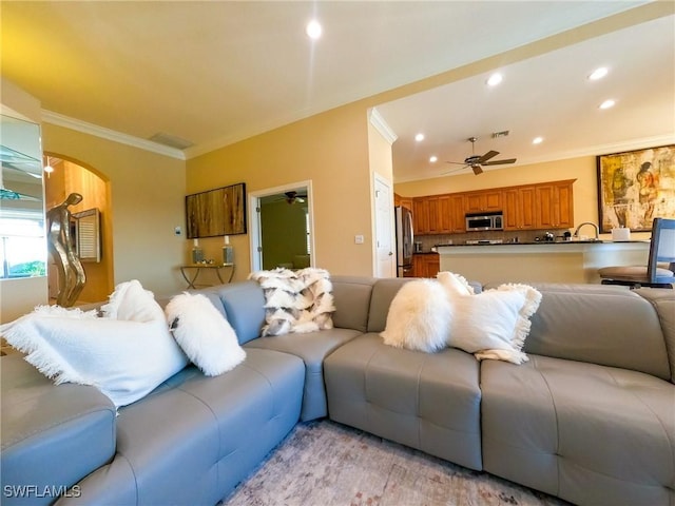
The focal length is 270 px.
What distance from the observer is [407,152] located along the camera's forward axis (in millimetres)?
5191

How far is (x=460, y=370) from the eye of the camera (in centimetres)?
132

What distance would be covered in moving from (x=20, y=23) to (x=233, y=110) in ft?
6.41

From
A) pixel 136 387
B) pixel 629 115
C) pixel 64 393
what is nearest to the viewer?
pixel 64 393

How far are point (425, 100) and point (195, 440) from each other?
12.4 ft

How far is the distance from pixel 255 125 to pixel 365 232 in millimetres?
2526

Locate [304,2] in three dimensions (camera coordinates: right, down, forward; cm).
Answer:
(-27, -202, 218)

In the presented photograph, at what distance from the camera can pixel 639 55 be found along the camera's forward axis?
8.64 ft

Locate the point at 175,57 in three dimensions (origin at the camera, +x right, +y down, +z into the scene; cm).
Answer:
(-164, -198, 275)

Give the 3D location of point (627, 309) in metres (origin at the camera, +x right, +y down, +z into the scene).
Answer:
(1.45, 0.28, 1.36)

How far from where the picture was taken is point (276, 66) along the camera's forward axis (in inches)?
116

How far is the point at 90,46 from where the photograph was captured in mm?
2594

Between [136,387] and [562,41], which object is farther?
[562,41]

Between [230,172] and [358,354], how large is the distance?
13.9 ft

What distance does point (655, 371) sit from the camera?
1261 mm

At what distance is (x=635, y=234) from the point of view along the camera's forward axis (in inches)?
198

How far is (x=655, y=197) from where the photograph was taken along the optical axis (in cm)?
484

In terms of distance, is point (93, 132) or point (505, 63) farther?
point (93, 132)

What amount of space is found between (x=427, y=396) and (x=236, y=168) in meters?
4.54

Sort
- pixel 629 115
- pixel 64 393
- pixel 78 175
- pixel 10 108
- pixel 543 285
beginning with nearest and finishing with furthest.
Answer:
pixel 64 393, pixel 543 285, pixel 10 108, pixel 629 115, pixel 78 175

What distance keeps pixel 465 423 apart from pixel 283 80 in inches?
143

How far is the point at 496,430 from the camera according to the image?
1.14 m

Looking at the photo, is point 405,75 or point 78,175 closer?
point 405,75
